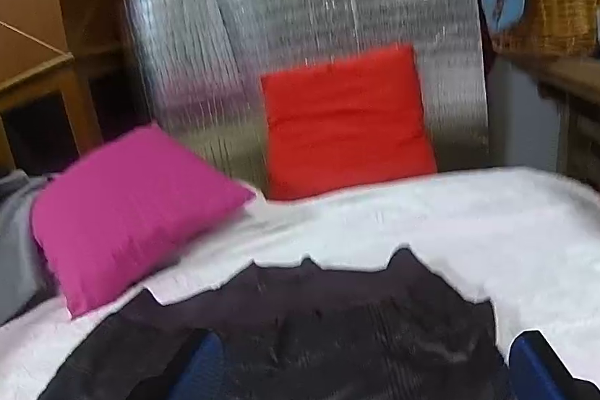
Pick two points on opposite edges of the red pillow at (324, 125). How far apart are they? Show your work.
Physical span ~ 38.4 cm
Edges: (269, 136), (422, 107)
Span in pixels = sqrt((422 - 269)**2 + (136 - 107)**2) = 156 px
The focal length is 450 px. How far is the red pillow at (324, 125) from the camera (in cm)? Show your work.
Distance from the camera = focal length * physical span / span in pixels = 450 * 38.4 / 156 = 110.8 cm
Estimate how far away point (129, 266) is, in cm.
65.5
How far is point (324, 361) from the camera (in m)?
0.39
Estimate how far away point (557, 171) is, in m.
1.24
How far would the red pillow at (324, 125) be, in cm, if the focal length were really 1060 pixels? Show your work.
Distance from the camera = focal length * physical span / span in pixels = 1060 * 38.4 / 156 = 260.9 cm
